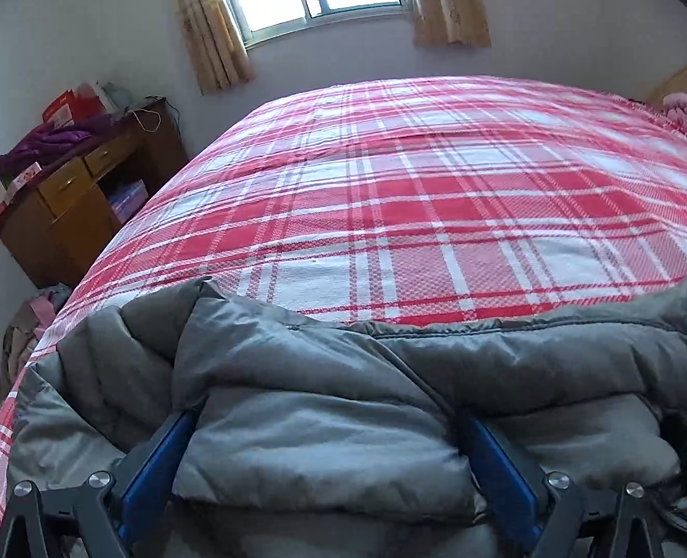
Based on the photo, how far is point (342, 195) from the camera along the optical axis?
25.5 centimetres

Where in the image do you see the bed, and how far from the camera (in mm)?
(427, 197), 232 mm

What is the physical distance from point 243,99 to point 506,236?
1850 mm

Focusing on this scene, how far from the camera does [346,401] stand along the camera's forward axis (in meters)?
0.087

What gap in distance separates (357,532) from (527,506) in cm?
4.5

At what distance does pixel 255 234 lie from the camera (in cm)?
23.4

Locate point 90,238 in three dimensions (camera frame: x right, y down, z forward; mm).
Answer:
(-1059, -215, 1025)

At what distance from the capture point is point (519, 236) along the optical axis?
0.596ft

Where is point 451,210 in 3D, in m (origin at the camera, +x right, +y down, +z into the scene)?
(0.076, -0.050, 0.213)

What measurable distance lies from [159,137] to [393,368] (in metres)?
1.961

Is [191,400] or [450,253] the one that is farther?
[450,253]

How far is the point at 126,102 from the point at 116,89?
0.423ft

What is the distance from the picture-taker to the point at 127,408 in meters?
0.104

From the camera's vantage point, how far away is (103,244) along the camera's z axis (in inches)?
43.25

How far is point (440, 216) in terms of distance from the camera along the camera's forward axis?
0.691 feet

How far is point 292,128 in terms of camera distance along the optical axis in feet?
1.626

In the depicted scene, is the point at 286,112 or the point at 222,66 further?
the point at 222,66
